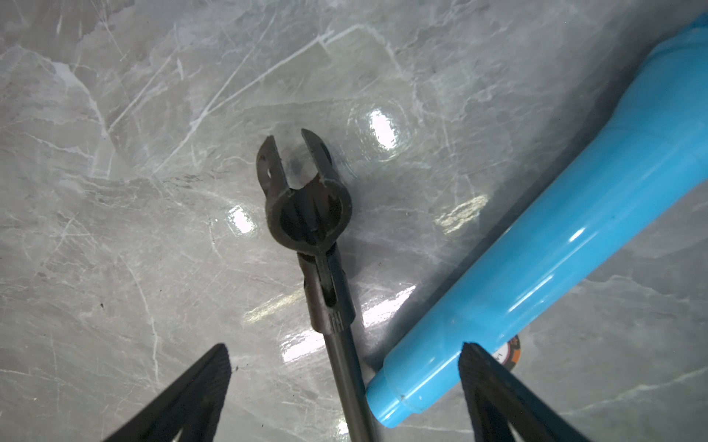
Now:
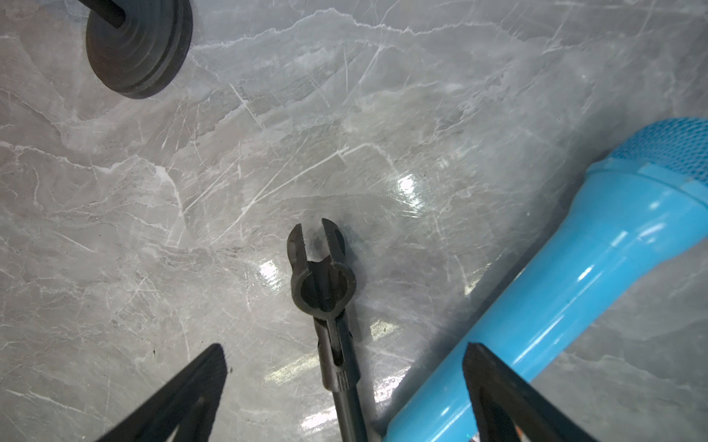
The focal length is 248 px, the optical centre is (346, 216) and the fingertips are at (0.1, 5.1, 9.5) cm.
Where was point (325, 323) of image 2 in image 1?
[313, 259]
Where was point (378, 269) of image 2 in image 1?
[373, 195]
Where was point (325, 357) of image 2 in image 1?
[314, 298]
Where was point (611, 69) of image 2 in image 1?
out of view
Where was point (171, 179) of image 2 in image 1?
[81, 83]
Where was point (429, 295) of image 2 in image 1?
[432, 223]
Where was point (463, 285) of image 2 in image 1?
[472, 210]
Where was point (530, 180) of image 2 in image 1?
[565, 76]
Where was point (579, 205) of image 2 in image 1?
[633, 101]
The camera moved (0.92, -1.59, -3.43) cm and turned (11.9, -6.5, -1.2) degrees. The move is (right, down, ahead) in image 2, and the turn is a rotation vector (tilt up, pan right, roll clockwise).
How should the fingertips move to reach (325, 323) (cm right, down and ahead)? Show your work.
Same point in image 1: (313, 259)
Lens distortion: small
With the camera's turn undone = (313, 259) rotated by (-11.9, 6.5, 1.2) degrees = (339, 314)
Parallax in x = 339 − 325 = 14 px
Pixels from centre = 339 − 346 = -7 px
Depth = (focal length × move right − pixels from centre × move ahead) / parallax = (248 × 0.92 − (-7) × (-3.43)) / 14 = (228.16 − 24.01) / 14 = 204.15 / 14 = 14.6 cm
Right of the camera ≈ -1.3 cm
Down from the camera ≈ 5.9 cm
Offset = (right, down, depth) − fingertips = (-1.3, 5.9, 14.6) − (0.1, 5.1, 9.5) = (-1.4, 0.8, 5.1) cm
Between the fingers? no
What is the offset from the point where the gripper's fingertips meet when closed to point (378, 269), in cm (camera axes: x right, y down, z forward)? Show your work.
Same point in image 1: (373, 195)
Lens distortion: small
With the camera's turn undone = (373, 195) rotated by (-11.9, 6.5, 1.2) degrees = (402, 248)
Parallax in x = 402 − 378 = 24 px
Pixels from centre = 402 − 346 = 56 px
Depth = (focal length × move right − pixels from centre × move ahead) / parallax = (248 × 0.92 − 56 × (-3.43)) / 24 = (228.16 − (-192.08)) / 24 = 420.24 / 24 = 17.5 cm
Right of the camera ≈ 2.3 cm
Down from the camera ≈ 3.5 cm
Offset = (right, down, depth) − fingertips = (2.3, 3.5, 17.5) − (0.1, 5.1, 9.5) = (2.2, -1.6, 8.0) cm
Between the fingers? no
